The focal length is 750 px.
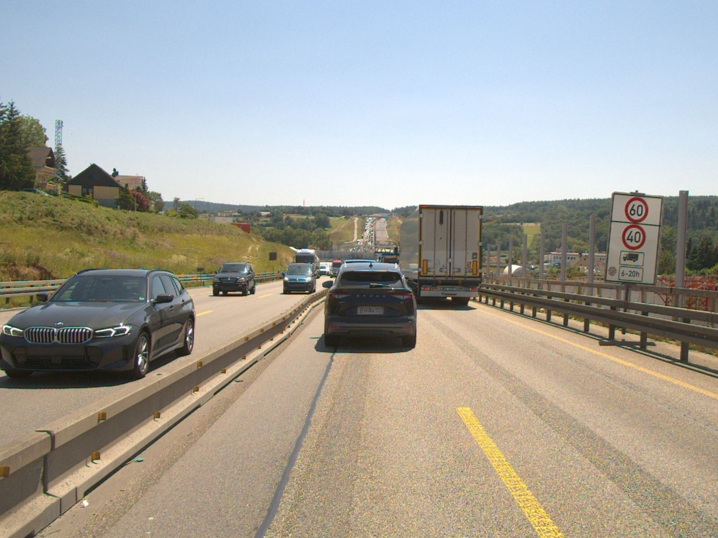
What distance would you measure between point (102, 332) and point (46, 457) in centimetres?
630

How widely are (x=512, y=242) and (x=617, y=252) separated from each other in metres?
37.8

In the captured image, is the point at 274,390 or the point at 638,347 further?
the point at 638,347

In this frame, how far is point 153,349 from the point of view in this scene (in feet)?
35.5

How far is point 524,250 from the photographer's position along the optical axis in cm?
4963

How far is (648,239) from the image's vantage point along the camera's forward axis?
56.5ft

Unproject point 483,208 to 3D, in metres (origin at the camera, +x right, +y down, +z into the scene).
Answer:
(5.04, -2.31, 30.11)

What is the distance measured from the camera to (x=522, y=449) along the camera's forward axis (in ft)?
21.1

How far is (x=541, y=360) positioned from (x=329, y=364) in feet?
12.2

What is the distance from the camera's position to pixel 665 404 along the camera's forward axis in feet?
28.6

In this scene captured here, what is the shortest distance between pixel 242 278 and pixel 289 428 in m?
34.5

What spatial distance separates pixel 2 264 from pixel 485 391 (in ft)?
119

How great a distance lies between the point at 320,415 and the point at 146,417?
75.9 inches

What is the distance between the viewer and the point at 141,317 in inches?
435

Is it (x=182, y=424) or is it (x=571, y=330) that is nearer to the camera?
(x=182, y=424)

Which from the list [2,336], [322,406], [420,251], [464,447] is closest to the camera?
[464,447]

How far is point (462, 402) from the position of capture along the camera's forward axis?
8690 mm

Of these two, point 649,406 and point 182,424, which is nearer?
point 182,424

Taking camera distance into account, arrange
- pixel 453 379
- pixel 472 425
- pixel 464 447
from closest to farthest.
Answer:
1. pixel 464 447
2. pixel 472 425
3. pixel 453 379

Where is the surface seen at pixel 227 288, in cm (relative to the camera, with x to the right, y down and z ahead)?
(-707, 101, 4067)

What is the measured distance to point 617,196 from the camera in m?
17.1

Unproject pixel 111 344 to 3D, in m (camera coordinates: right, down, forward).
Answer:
(-3.45, 1.01, 10.63)

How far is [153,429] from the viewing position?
258 inches
